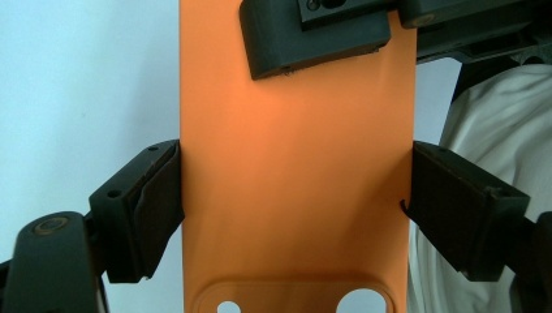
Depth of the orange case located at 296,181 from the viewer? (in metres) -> 0.085m.
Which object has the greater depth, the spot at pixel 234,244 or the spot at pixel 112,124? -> The spot at pixel 112,124.
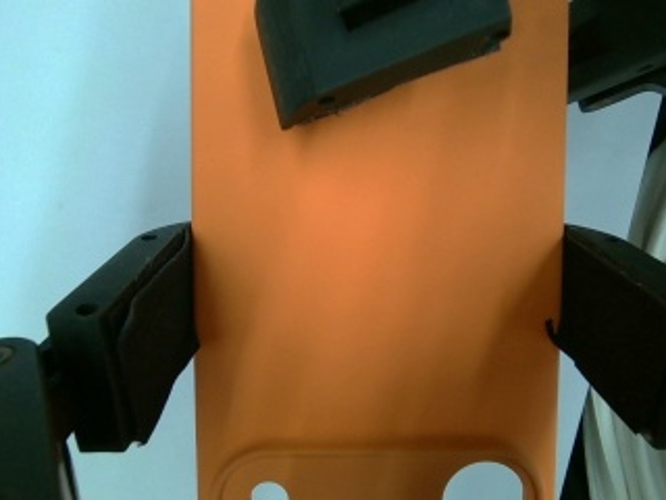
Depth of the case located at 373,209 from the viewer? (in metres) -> 0.083m.
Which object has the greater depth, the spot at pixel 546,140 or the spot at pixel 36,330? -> The spot at pixel 36,330.
